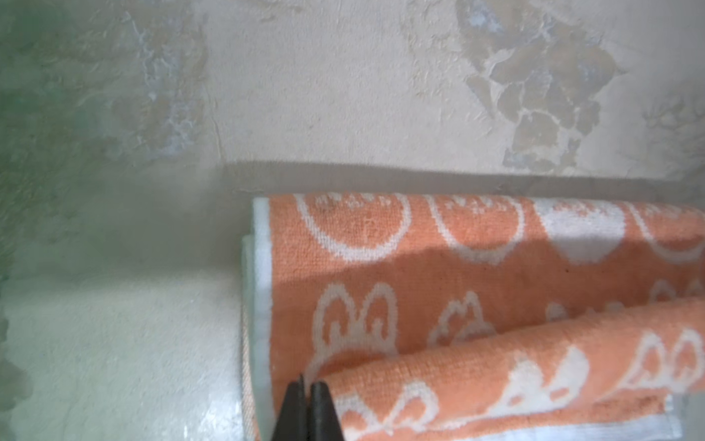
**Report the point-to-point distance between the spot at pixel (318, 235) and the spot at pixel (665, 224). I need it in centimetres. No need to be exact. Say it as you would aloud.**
nineteen centimetres

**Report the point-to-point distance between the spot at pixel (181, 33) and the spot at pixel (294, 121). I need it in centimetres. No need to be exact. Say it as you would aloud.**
six centimetres

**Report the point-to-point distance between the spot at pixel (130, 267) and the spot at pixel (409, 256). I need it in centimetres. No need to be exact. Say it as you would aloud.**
twelve centimetres

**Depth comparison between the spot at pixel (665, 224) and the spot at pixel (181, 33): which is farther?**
the spot at pixel (665, 224)

